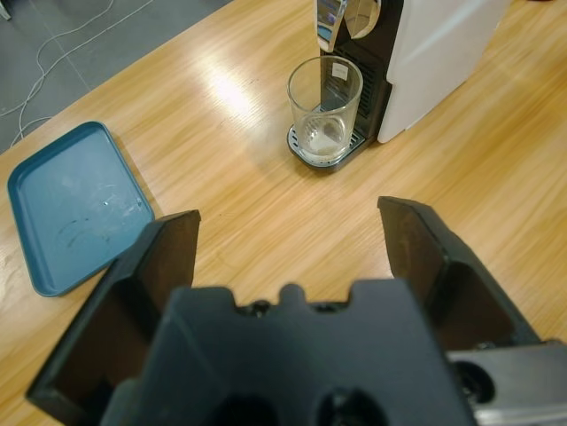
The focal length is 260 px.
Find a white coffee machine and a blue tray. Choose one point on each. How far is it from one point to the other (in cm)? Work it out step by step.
White coffee machine: pixel (414, 49), depth ≈ 22.7 cm
Blue tray: pixel (81, 209), depth ≈ 36.0 cm
Difference in the image plane ≈ 41.4 cm
Depth difference = 36.0 − 22.7 = 13.3 cm
Straight-line distance = √(difference in the image plane² + depth difference²) = √(41.4² + 13.3²) = 43.5 cm
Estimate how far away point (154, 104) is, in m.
0.417
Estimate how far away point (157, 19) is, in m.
1.816
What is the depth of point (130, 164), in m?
0.381
